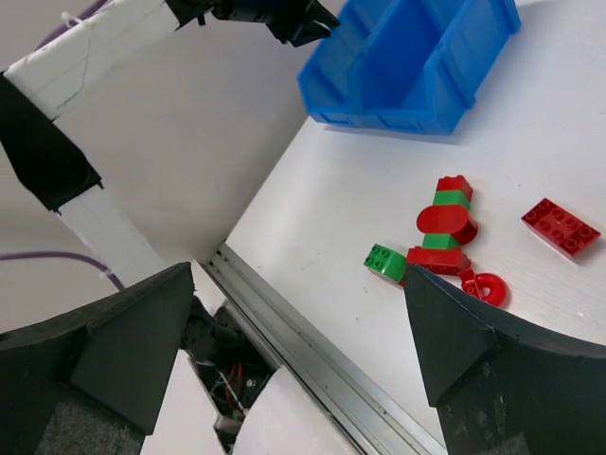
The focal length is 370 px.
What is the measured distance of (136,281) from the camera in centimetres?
45.6

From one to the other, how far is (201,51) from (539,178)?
0.625 meters

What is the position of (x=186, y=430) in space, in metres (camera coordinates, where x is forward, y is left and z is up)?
(0.593, 0.202, -0.332)

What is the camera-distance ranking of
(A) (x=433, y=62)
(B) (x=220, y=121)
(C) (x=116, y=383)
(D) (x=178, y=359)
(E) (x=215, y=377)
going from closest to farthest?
(C) (x=116, y=383) < (A) (x=433, y=62) < (E) (x=215, y=377) < (D) (x=178, y=359) < (B) (x=220, y=121)

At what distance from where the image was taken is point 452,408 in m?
0.098

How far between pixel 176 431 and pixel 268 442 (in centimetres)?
22.2

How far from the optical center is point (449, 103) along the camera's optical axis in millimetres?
491

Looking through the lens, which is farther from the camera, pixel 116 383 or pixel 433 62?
pixel 433 62

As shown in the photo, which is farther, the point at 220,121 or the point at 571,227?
the point at 220,121

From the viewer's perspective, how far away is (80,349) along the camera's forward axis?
3.09 inches

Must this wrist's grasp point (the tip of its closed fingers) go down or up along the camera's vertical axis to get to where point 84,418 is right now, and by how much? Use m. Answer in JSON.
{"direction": "down", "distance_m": 0.023}

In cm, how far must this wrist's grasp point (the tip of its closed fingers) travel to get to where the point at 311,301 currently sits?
41.2

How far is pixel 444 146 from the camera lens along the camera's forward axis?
1.707 feet

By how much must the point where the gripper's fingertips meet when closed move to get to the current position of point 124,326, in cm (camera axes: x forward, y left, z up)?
(-5.3, 4.3, -0.7)

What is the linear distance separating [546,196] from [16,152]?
537mm

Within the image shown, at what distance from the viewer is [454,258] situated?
39.9cm

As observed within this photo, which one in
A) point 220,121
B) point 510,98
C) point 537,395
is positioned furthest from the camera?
point 220,121

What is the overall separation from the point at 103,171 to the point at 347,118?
1.491 feet

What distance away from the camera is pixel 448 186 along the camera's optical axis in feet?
1.465

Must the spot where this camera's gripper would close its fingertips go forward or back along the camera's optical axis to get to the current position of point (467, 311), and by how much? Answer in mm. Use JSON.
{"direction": "back", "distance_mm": 56}

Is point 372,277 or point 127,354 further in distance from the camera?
point 372,277

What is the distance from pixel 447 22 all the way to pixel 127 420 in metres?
0.703

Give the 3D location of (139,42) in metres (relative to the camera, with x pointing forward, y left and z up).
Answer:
(0.419, 0.196, 0.208)

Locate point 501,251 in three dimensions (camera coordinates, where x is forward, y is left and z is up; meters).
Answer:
(0.399, -0.205, -0.029)

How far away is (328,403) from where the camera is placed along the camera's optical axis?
1.499 ft

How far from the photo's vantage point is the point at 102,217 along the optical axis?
418mm

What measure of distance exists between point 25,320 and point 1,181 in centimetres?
26.2
